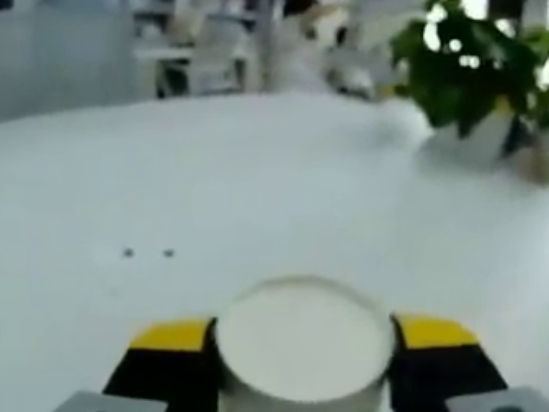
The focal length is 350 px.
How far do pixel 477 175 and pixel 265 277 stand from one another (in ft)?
1.43

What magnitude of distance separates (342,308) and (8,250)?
29.0 cm

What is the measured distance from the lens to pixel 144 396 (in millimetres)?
71

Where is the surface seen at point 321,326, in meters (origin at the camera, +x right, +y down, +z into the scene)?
(0.014, 0.036, 0.100)

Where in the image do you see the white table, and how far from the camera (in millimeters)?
(30,210), 305 millimeters

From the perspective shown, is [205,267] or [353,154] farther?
[353,154]

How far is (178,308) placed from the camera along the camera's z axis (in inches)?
8.79

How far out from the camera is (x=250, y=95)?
3.120 feet

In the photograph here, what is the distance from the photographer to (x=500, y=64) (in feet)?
1.37

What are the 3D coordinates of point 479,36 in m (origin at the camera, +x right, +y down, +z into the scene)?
(0.306, -0.246, 0.408)

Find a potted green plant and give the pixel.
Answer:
[474, 79]

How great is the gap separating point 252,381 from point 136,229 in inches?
9.80

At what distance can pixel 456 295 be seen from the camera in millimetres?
247

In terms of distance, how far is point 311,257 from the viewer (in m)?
0.29

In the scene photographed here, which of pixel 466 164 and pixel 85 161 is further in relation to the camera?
pixel 466 164

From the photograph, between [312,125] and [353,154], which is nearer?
[353,154]

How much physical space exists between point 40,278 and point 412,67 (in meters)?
0.61

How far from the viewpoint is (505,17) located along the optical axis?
1.40 metres

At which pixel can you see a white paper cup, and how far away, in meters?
(303,403), 0.081 meters

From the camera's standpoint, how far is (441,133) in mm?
603
